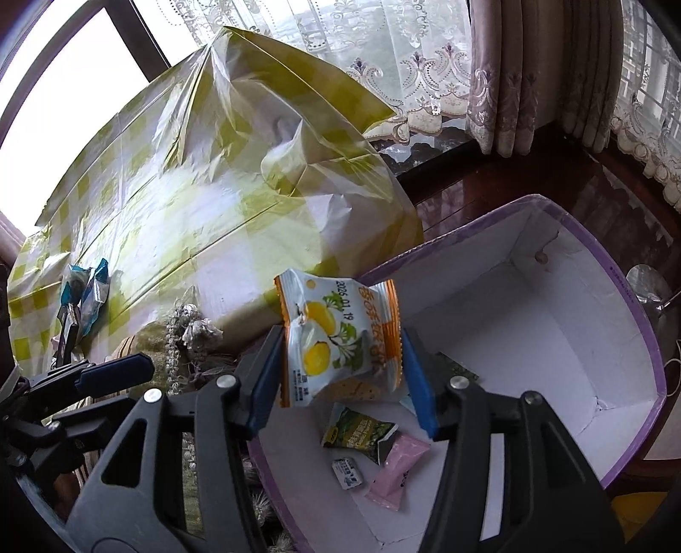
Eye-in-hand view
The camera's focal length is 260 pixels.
[request] Which lies at the greater depth: the dark wooden floor at (489,187) or pixel (300,60)? Reply in plain English.
[reply] Farther: the dark wooden floor at (489,187)
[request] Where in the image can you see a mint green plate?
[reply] I can't answer that: there isn't a mint green plate in the photo.
[request] how far away is the green packet at (362,430) from the camera in this shot
Answer in m. Reply in plain English.
[reply] The depth is 0.22 m.
[request] depth from camera for the pink packet
Answer in m. Reply in plain English.
[reply] It's about 0.19 m away.
[request] What depth would a depth sensor at the camera report for pixel (324,48)? Answer in m. Reply in plain English.
[reply] Close to 0.52 m.
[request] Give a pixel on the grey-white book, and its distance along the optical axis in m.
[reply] There isn't a grey-white book in this view.
[request] How far back from the lens is the small white candy at (347,468)? Answer in m. Reply in plain English.
[reply] The camera is 0.20 m from the small white candy at (347,468).
